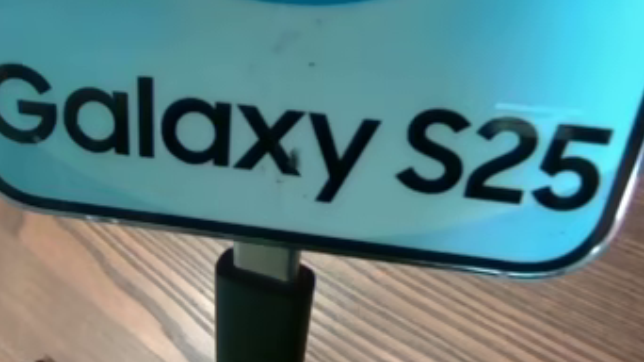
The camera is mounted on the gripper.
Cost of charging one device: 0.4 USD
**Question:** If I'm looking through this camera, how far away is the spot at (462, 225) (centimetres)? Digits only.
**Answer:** 6.7

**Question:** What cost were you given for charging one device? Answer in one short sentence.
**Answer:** The cost of charging one device is 0.4 USD.

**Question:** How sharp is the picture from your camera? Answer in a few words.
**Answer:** Slightly blurry and soft.

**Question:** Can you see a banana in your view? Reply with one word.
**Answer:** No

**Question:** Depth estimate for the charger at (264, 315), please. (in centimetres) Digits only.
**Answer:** 8.2

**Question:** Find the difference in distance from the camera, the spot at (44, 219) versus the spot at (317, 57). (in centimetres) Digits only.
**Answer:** 41.9

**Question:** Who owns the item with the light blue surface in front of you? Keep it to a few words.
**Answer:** Can't tell from the photo.

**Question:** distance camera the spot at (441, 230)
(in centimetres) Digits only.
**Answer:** 6.8

